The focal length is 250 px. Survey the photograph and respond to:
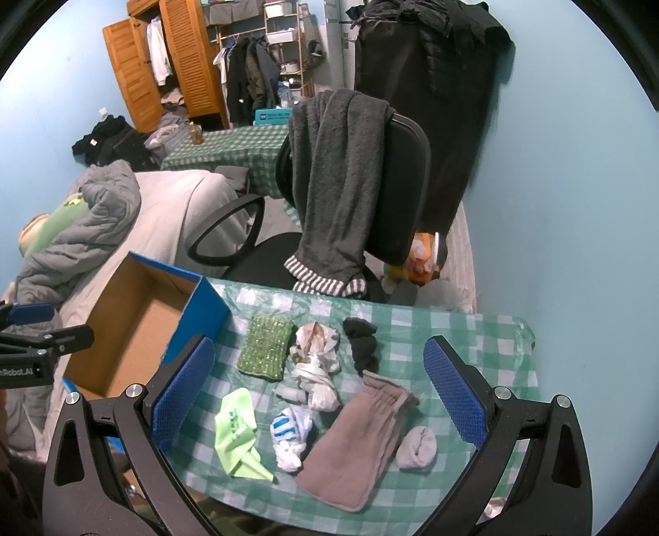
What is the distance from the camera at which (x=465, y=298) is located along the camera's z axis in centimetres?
72.9

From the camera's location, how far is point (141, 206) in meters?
1.108

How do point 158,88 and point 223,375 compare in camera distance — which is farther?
point 158,88

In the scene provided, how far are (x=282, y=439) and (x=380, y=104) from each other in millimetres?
641

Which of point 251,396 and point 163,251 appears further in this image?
point 163,251

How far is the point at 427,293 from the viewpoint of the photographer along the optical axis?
2.537 ft

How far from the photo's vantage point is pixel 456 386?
0.076 metres

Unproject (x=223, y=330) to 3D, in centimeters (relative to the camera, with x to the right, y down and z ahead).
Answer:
(-17.0, 11.3, 42.0)

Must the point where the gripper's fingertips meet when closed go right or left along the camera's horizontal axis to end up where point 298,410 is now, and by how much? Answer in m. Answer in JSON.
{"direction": "left", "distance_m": 0.031}

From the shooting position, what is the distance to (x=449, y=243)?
1.102 m

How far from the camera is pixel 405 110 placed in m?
0.744

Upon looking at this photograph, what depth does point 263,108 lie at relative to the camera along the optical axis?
178.1cm

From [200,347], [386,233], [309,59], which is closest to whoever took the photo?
[200,347]

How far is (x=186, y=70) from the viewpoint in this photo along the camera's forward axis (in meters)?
1.559

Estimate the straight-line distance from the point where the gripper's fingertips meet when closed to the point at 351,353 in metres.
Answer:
0.276

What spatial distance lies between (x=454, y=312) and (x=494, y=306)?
297 mm

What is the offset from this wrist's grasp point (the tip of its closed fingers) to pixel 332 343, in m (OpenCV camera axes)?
(0.019, 0.081, 0.251)

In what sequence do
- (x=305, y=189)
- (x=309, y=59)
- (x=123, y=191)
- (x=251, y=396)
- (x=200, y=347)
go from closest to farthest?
(x=200, y=347) < (x=251, y=396) < (x=305, y=189) < (x=123, y=191) < (x=309, y=59)

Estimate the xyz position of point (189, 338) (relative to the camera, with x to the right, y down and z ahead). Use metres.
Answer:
(-0.194, 0.106, 0.334)

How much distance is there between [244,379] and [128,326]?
0.989 feet

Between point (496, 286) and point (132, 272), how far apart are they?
0.891 m

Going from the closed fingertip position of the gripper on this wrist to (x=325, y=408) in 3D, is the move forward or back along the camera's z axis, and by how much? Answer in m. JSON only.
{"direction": "forward", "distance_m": 0.168}

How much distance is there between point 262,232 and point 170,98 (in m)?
2.003

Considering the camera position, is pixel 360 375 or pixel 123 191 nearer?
pixel 360 375

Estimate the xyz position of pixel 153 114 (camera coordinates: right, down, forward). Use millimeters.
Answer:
(-1716, -1586, 1862)

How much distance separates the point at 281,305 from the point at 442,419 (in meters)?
0.330

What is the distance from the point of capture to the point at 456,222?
1.019 m
